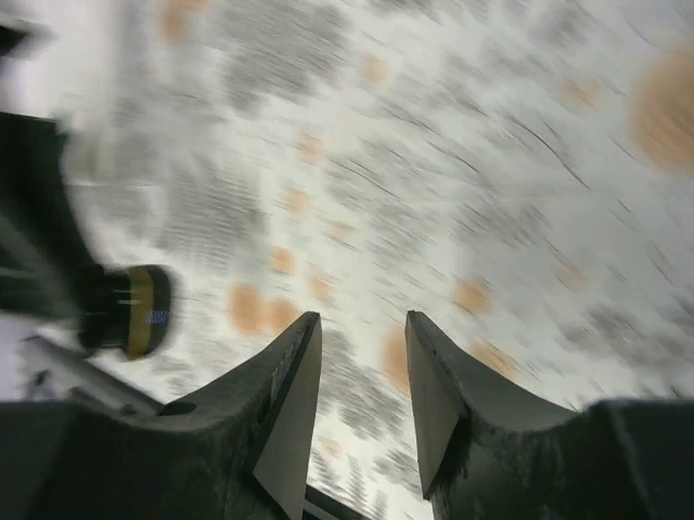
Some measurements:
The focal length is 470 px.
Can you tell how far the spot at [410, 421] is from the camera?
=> 261 millimetres
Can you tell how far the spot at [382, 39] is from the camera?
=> 248 millimetres
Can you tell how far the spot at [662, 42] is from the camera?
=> 168 millimetres
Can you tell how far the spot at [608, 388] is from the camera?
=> 192 millimetres
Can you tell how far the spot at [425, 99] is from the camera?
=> 235 millimetres
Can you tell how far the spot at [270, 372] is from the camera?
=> 95 millimetres
